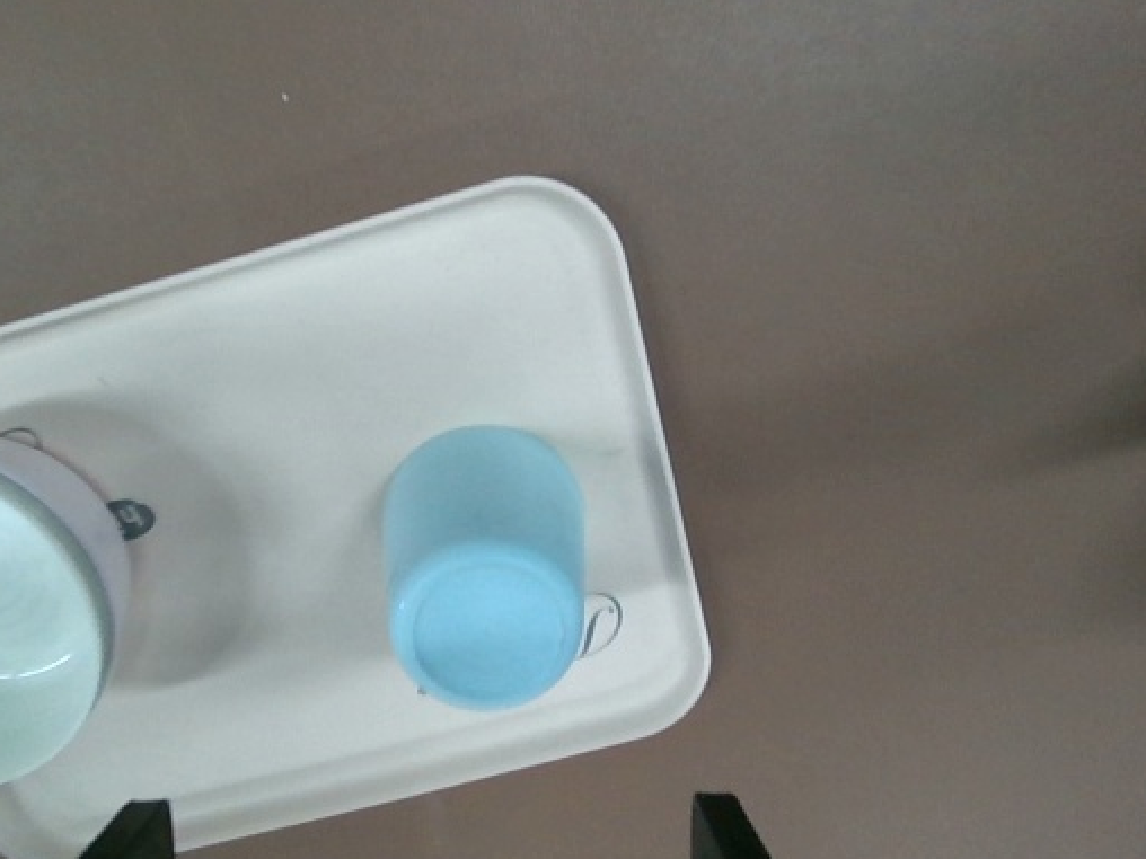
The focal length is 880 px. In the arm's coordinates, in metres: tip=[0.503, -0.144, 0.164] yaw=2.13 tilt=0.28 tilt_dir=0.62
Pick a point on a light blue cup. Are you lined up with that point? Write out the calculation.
Light blue cup: at (481, 501)
Going straight down, the gripper lands at: (448, 595)
Offset right in the image ≈ 0.010 m
Offset up in the image ≈ 0.015 m
Image right, in the arm's axes = (cos(yaw), sin(yaw)) = (cos(2.13), sin(2.13)) = (-0.531, 0.848)
Image up, in the arm's axes = (-sin(yaw), cos(yaw)) = (-0.848, -0.531)
Move = offset right × image right + offset up × image up = 0.010 × (-0.531, 0.848) + 0.015 × (-0.848, -0.531) = (-0.018, 0.001) m
New position = tip + move = (0.503, -0.144) + (-0.018, 0.001) = (0.485, -0.143) m
Length of the move = √((-0.018)² + 0.001²) = 0.018 m
Lined up (within 0.02 m)? 0.018 < 0.02, so yes
